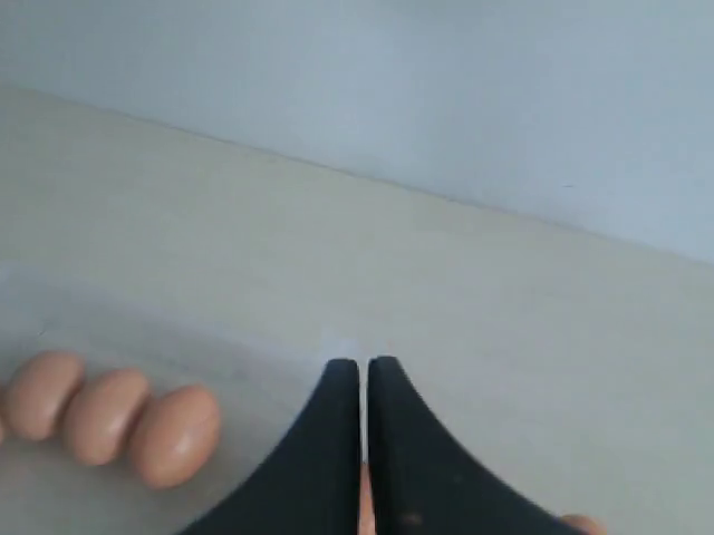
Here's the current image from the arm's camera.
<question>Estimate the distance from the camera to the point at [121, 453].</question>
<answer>30.6 centimeters</answer>
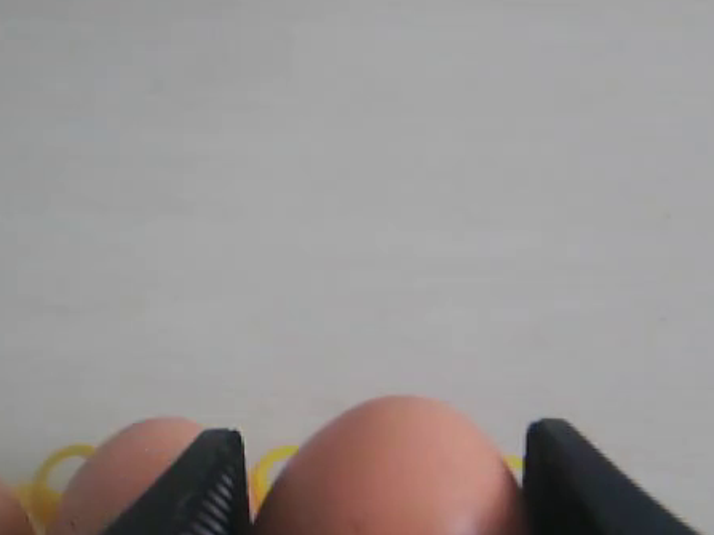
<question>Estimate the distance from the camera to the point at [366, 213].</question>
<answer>28.0 centimeters</answer>
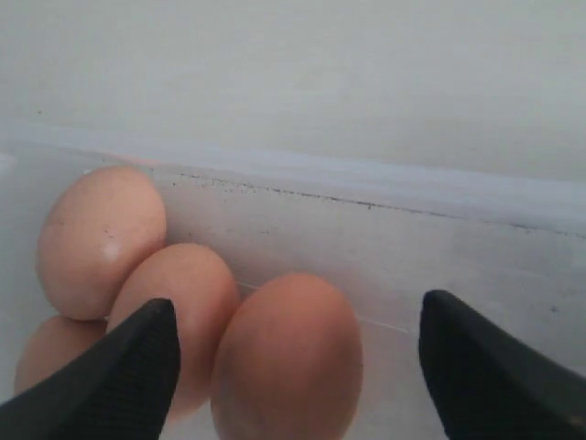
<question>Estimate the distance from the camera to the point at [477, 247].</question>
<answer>14.4 centimeters</answer>
